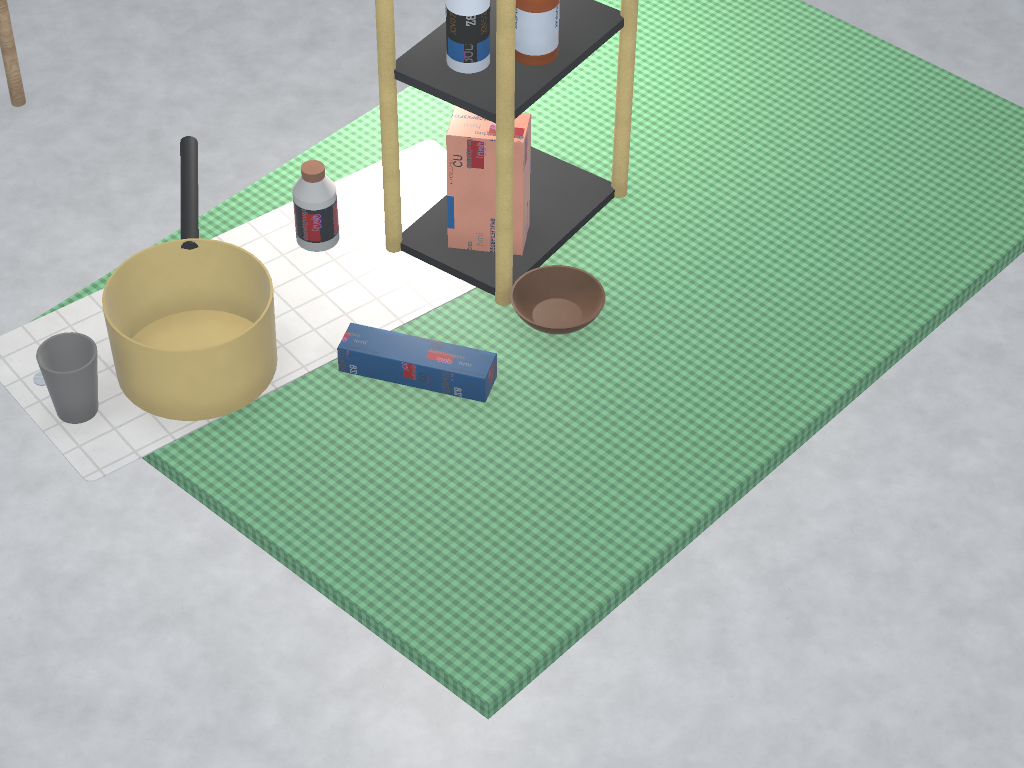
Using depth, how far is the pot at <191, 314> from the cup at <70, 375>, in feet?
0.8 feet
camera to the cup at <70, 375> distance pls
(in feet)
7.9 feet
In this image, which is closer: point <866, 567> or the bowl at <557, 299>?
The bowl at <557, 299>
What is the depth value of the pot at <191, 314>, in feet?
8.6 feet
